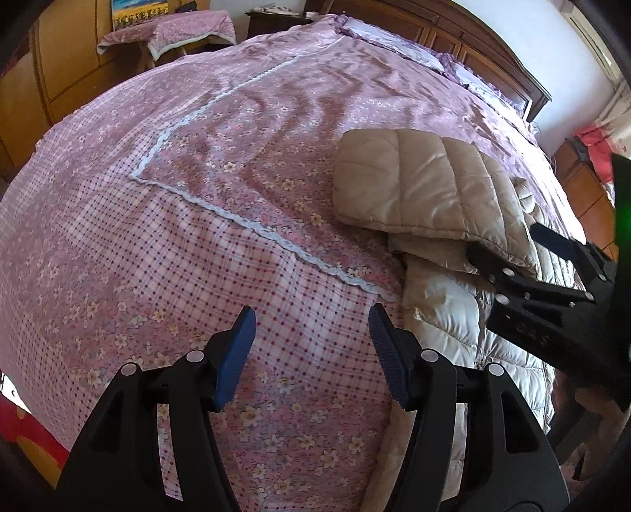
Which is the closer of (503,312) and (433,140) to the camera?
(503,312)

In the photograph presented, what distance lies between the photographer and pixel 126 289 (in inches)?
4.82

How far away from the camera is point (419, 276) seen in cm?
16.6

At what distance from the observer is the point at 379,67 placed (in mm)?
587

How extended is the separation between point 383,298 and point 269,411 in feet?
0.36

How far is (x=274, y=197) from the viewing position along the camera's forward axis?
0.19 meters

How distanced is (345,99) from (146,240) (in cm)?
34.2

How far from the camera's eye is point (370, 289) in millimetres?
170

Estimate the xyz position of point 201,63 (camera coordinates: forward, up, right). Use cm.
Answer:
(33.0, 37.6, -22.1)

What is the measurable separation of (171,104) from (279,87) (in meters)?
0.18

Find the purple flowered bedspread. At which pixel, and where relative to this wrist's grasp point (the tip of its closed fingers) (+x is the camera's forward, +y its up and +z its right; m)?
(165,243), offset (0.018, 0.041, -0.104)

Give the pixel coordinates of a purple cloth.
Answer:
[178,32]

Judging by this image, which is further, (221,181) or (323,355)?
(221,181)

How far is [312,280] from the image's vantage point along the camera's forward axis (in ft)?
0.53

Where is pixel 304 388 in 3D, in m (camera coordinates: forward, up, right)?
(0.125, -0.080, -0.005)

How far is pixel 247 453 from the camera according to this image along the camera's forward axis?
9.0 centimetres

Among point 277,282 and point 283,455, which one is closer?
point 283,455

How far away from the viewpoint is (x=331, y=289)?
16.2 centimetres

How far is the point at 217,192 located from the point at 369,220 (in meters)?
0.12
